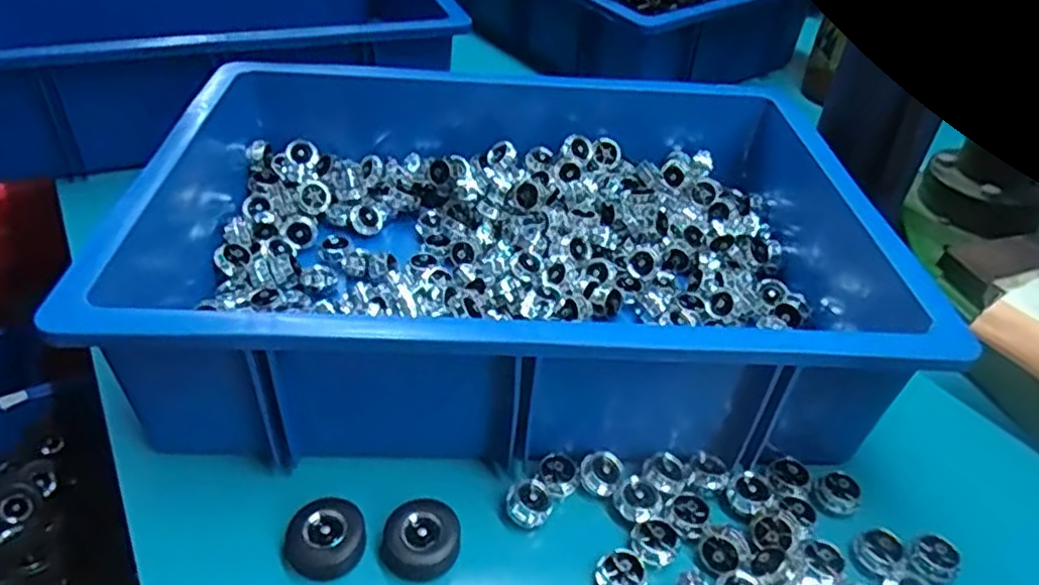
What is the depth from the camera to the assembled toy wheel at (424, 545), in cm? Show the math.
Opposite edges: (419, 498), (419, 582)
True size across the line of sight ≈ 4.2 cm
Size in the image = 582 - 498 = 84 px
Focal length ≈ 710 px
Depth = focal length · true size / size in the image = 710 · 4.2 / 84 = 35.5 cm
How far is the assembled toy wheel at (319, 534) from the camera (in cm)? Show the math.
Opposite edges: (283, 538), (366, 538)
True size across the line of sight ≈ 4.1 cm
Size in the image = 366 - 283 = 83 px
Depth = focal length · true size / size in the image = 710 · 4.1 / 83 = 35.1 cm
